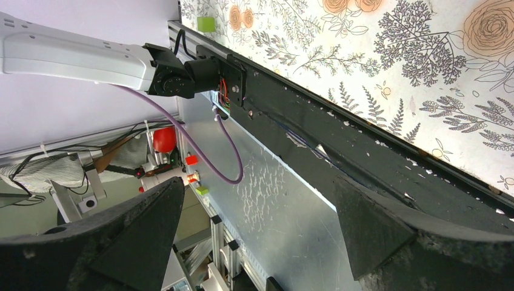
Input: How far is the small green block at column 206, row 25 from the end effector fingertips in centimetres? Digits only.
Output: 44.1
